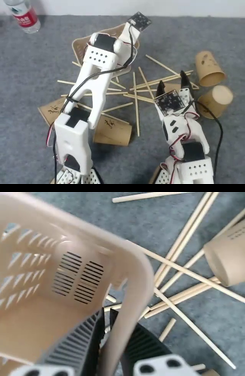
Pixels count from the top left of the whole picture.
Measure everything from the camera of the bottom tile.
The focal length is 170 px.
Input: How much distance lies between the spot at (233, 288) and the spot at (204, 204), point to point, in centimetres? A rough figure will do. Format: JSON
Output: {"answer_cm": 11}
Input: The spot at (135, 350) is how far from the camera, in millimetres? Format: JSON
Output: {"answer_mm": 90}
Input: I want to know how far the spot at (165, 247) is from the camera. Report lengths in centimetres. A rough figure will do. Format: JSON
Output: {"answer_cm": 22}
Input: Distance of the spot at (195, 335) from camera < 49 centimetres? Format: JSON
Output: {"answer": true}
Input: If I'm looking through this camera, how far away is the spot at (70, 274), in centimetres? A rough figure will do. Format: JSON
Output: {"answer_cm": 25}
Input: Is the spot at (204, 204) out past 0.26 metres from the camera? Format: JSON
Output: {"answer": false}
